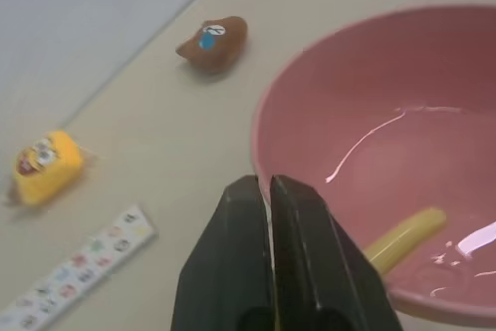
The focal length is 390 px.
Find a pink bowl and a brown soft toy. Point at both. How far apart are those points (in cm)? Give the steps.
Pink bowl: at (416, 110), depth ≈ 20.9 cm
Brown soft toy: at (213, 50), depth ≈ 50.8 cm
Difference across the image ≈ 17.4 cm
Depth difference = 50.8 - 20.9 = 29.9 cm
Straight-line distance = sqrt(difference across the image^2 + depth difference^2) = sqrt(17.4^2 + 29.9^2) = 34.6 cm
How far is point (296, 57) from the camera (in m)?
0.20
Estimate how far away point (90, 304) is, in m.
0.39
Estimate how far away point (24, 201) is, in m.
0.50
